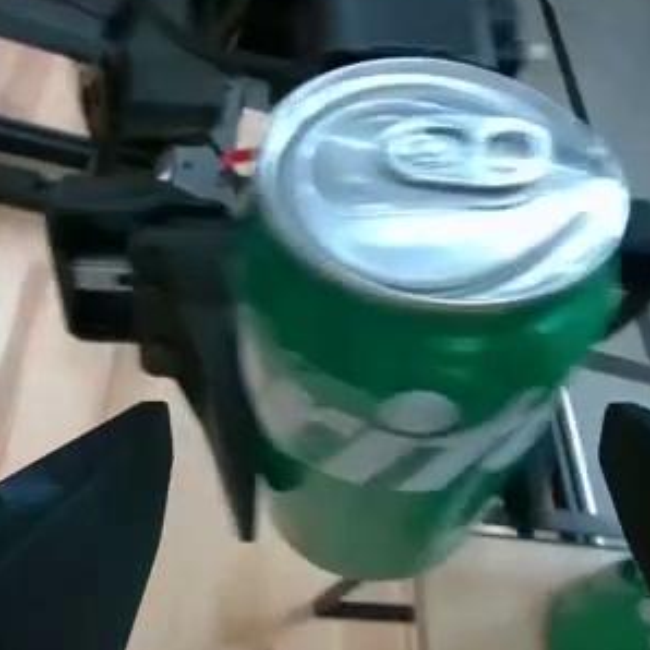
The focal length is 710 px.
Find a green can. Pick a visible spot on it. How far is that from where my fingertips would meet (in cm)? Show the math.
Where the fingertips would meet: at (407, 439), depth ≈ 10.9 cm
Green can: at (437, 208), depth ≈ 10.1 cm
Ahead = object depth - fingertip depth = 10.1 - 10.9 = -0.8 cm
Right of the fingertips ≈ 0.4 cm
Down from the fingertips ≈ -3.4 cm
Straight-line distance = √(ahead² + right² + down²) = √((-0.8)² + 0.4² + (-3.4)²) = 3.5 cm
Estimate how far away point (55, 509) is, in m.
0.071
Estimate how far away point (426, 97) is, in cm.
11.7
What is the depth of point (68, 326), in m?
0.214
